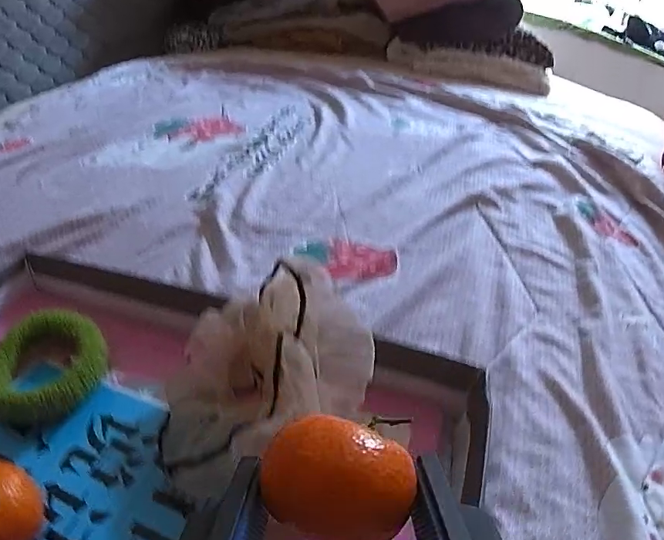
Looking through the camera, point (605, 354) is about 10 inches away.
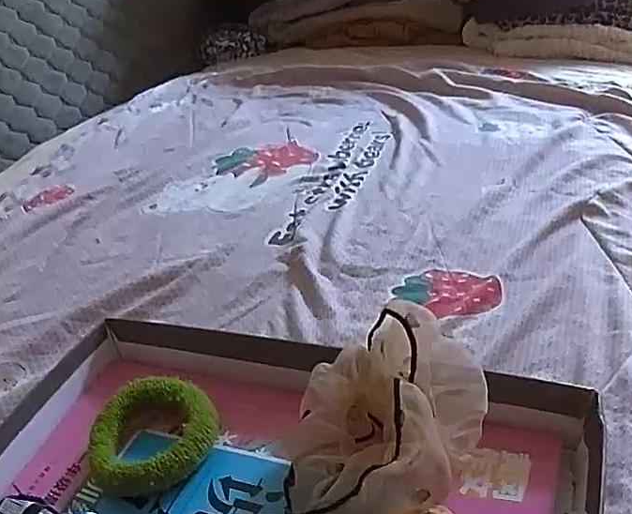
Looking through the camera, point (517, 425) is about 10 inches away.
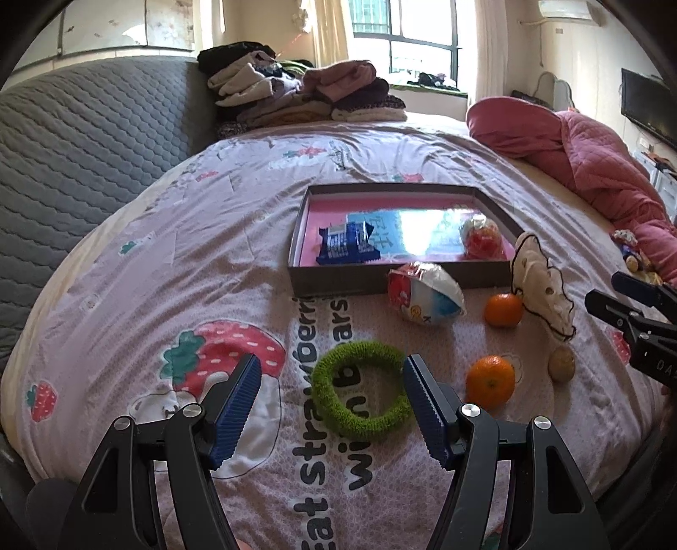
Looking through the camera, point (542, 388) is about 6 inches away.
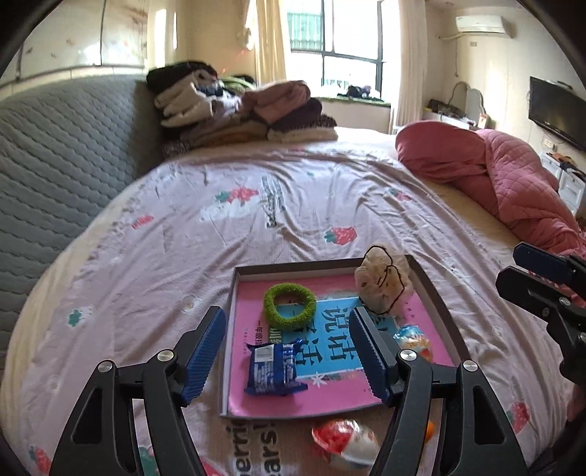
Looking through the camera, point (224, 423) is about 7 inches away.
